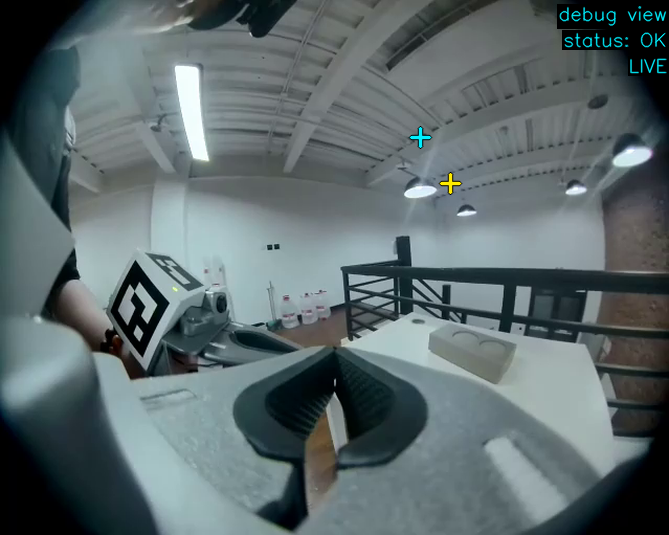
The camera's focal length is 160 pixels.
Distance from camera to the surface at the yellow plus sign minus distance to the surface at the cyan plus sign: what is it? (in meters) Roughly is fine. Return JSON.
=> {"answer_m": 1.1}
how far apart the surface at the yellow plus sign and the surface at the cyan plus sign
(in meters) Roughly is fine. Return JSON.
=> {"answer_m": 1.8}
